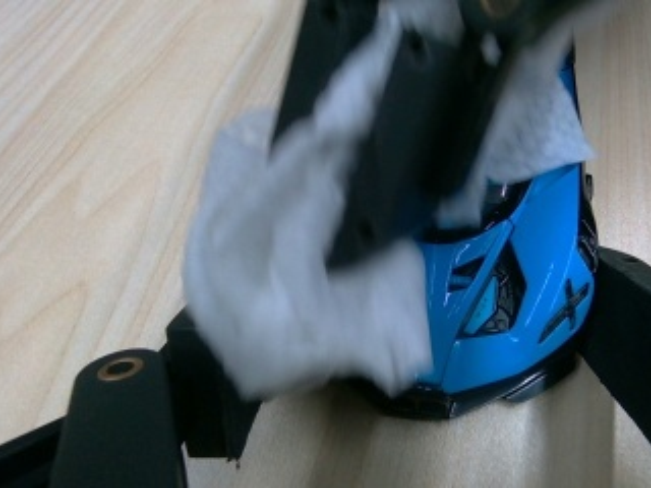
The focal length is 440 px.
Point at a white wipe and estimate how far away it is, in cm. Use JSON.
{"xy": [302, 326], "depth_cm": 6.7}
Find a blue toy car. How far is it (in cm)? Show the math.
Position in the image: (511, 269)
Edge pixels: (463, 412), (536, 177)
Size in the image = sqrt((536 - 463)^2 + (412 - 177)^2) = 246 px
Real size ≈ 4.9 cm
Depth = focal length * real size / size in the image = 440 * 4.9 / 246 = 8.8 cm
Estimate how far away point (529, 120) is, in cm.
8.3
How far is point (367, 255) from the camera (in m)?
0.071
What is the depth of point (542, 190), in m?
0.085
